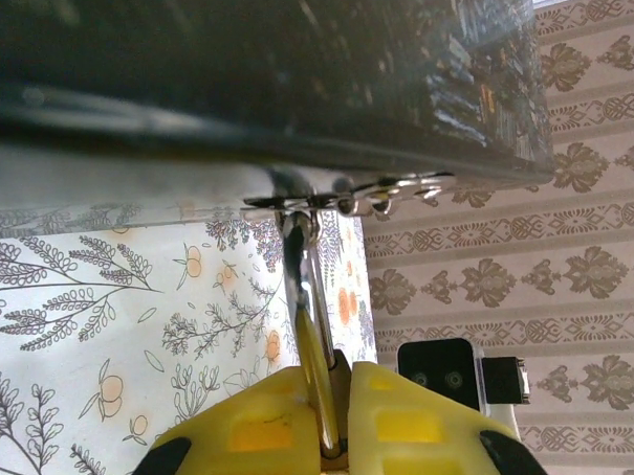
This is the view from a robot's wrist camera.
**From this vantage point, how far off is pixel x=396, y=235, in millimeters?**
607 mm

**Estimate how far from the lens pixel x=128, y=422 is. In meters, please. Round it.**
0.15 m

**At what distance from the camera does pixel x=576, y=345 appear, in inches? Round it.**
21 in

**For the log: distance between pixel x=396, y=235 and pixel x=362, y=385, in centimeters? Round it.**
54 cm

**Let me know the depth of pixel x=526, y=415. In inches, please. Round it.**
21 in

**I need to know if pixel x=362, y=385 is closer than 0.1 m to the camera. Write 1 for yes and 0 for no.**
1

